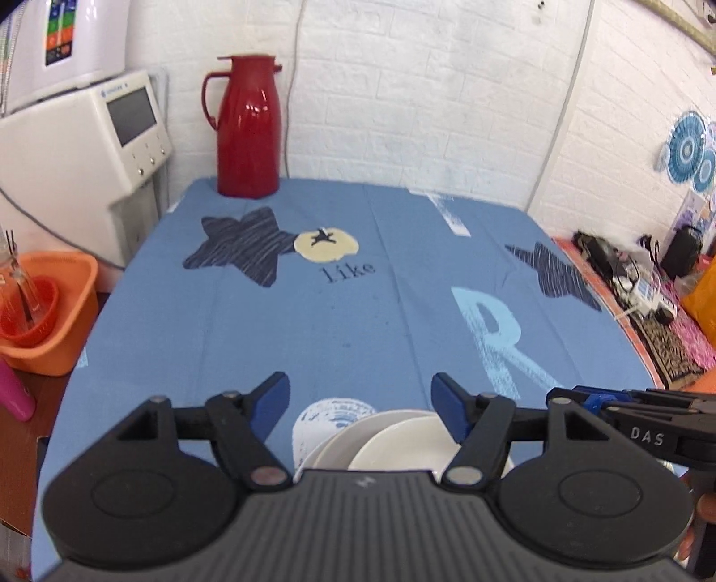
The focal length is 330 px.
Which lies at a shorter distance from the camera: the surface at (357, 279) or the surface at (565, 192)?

The surface at (357, 279)

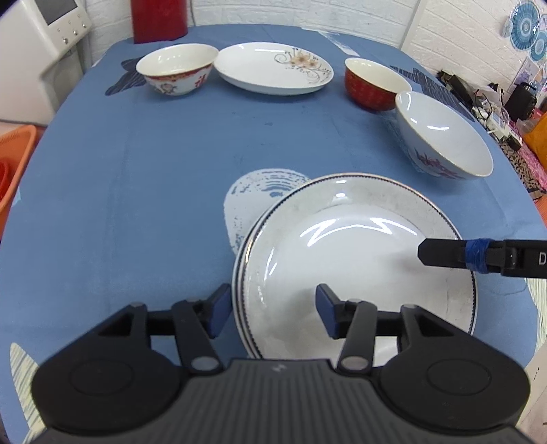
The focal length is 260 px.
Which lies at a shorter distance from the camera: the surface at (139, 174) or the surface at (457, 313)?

The surface at (457, 313)

